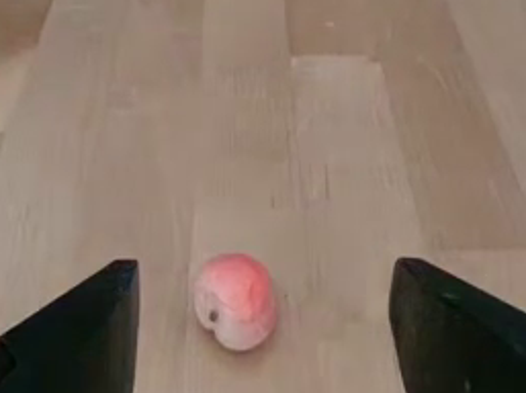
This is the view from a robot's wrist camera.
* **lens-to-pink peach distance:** 0.225m
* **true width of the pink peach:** 0.029m
